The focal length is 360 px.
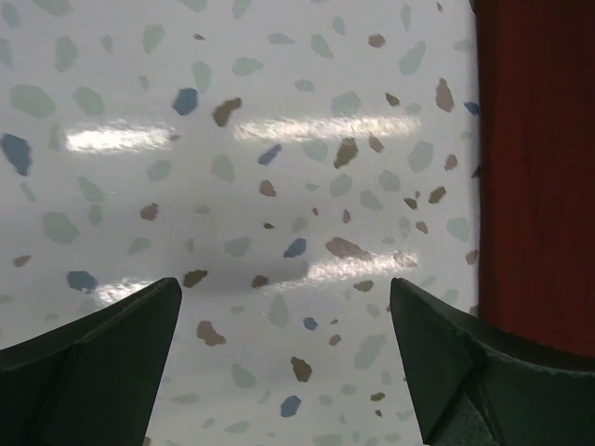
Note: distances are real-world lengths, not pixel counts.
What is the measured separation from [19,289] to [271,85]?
17.6cm

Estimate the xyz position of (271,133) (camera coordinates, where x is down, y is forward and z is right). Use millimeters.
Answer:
(-53, 208, -18)

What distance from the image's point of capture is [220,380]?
0.724 ft

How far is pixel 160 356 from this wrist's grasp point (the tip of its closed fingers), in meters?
0.05

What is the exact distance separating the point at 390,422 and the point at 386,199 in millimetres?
155

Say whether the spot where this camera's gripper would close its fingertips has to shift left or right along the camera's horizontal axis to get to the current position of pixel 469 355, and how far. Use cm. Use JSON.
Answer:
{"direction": "right", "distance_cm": 4.5}

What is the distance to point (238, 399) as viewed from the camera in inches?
8.83

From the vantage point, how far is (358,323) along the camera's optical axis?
0.23 meters

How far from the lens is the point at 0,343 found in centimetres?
19.3

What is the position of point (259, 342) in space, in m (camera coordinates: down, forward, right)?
(0.072, 0.222, -0.027)

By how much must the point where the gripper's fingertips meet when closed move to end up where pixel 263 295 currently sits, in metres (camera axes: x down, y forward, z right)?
(0.018, 0.071, -0.016)

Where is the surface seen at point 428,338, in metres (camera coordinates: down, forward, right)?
(0.033, 0.104, 0.036)

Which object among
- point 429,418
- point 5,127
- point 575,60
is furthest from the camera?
point 575,60

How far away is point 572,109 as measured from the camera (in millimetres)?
239

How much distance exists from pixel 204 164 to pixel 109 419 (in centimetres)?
13.9

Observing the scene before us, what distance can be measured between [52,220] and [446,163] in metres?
0.23

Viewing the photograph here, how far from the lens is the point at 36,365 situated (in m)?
0.07

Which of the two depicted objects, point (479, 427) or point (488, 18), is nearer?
point (479, 427)

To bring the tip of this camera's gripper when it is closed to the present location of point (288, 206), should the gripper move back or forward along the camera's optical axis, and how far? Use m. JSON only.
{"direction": "forward", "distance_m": 0.067}

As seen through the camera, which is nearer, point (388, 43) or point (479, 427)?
point (479, 427)

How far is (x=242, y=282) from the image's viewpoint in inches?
8.48

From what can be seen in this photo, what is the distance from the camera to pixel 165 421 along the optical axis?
8.53 inches

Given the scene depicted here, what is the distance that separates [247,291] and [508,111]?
20.0 centimetres

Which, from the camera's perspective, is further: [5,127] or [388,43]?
[388,43]

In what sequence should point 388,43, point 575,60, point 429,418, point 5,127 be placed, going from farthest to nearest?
point 575,60
point 388,43
point 5,127
point 429,418

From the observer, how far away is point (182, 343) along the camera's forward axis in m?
0.21

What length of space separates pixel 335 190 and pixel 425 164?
0.06 m
